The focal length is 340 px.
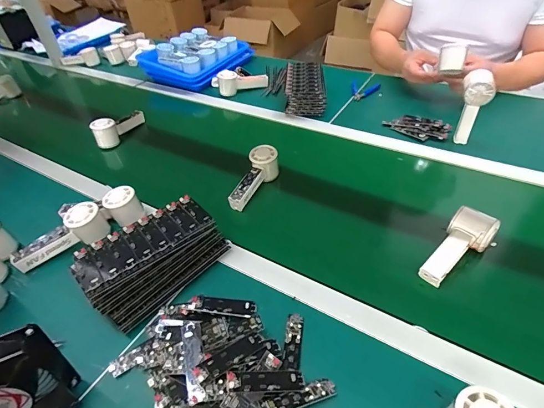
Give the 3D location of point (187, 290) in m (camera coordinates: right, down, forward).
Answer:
(-0.129, 0.132, 0.514)

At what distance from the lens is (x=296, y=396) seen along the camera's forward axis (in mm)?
384

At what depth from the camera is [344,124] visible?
0.97 meters

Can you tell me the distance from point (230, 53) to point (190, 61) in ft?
0.58

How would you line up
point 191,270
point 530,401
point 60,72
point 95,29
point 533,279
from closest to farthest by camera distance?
point 530,401 → point 191,270 → point 533,279 → point 60,72 → point 95,29

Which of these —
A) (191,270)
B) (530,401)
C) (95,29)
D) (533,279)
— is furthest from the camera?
(95,29)

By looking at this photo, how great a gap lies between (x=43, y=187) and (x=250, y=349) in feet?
2.59

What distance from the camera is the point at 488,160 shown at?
2.354 ft

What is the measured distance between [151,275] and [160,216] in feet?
0.35

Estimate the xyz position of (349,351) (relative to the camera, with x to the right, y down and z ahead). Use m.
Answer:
(0.102, 0.193, 0.440)

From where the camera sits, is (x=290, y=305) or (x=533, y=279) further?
(x=533, y=279)

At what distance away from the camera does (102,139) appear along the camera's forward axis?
0.86 m

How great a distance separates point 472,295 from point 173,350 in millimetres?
818

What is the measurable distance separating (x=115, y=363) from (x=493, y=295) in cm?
89.8

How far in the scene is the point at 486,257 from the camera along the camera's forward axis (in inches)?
36.17

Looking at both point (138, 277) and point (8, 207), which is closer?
point (138, 277)

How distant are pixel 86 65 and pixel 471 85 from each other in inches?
55.37

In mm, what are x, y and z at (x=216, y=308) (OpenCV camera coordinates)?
(-79, 148, 475)

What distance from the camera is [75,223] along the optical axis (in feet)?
1.86

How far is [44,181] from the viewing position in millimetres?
894

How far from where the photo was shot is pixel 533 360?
77.5 centimetres

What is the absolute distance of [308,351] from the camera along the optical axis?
433 millimetres

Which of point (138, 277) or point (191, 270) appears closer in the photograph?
point (138, 277)
